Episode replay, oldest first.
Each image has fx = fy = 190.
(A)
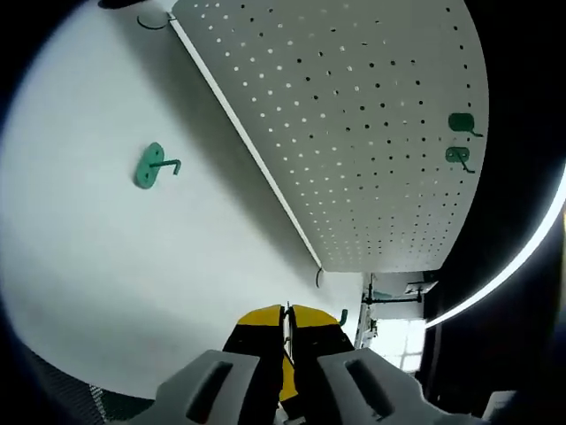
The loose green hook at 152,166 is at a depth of 13.6 cm.
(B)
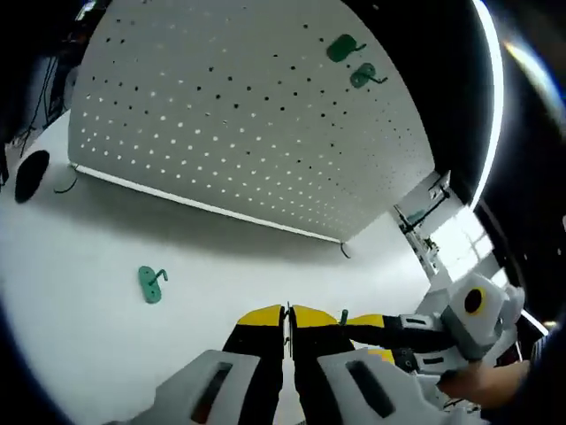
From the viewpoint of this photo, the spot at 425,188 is 388.2 cm away.
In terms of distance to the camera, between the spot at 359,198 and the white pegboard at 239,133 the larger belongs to the spot at 359,198.
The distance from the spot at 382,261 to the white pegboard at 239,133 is 74.7 cm.
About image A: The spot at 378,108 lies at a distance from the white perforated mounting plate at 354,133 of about 4.8 cm.
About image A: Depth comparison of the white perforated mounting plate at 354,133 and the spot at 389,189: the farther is the spot at 389,189.
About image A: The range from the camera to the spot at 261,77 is 18.3 cm.
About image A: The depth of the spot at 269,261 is 31.5 cm.
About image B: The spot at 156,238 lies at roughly 21.3 cm from the camera.
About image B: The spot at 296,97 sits 19.8 cm from the camera.
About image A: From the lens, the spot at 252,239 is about 28.0 cm away.
